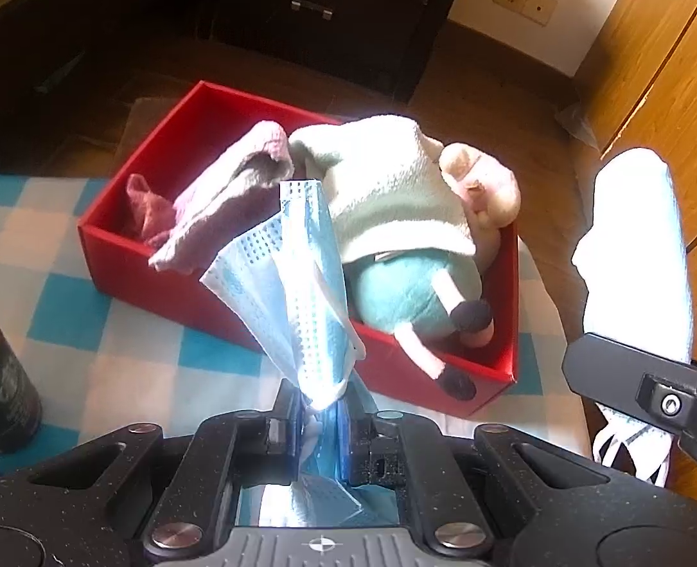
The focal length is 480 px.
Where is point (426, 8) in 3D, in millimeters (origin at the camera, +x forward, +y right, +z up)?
(830, 161, 541)

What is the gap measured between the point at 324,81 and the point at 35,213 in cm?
80.8

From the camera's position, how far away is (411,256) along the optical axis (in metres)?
0.257

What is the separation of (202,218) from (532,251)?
767 millimetres

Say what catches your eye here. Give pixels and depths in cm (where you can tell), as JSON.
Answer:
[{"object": "checked desk", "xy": [66, 299], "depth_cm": 29.2}, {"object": "red box", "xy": [194, 292]}, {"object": "mauve cloth", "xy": [220, 196], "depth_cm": 23.5}, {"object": "plush toy", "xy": [419, 286], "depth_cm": 25.5}, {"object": "blue face mask", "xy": [297, 292], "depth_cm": 13.8}, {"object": "pale green cloth", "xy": [387, 183], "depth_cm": 25.6}]

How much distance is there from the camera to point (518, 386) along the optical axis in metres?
0.352

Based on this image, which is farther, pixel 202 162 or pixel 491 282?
pixel 202 162

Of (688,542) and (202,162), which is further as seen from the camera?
(202,162)

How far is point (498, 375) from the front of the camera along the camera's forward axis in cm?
27.3

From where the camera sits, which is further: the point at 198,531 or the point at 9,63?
the point at 9,63

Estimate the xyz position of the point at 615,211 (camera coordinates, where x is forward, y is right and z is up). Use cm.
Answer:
(12.6, 7.9, 2.1)

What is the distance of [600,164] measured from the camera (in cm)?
96.0

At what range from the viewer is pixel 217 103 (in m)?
0.373

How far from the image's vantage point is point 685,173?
0.645 m

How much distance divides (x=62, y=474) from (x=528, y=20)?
1.420 metres

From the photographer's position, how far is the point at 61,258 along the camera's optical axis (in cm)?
30.8

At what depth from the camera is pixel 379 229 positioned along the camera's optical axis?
0.263 meters

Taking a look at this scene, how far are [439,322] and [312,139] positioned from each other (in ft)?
0.438
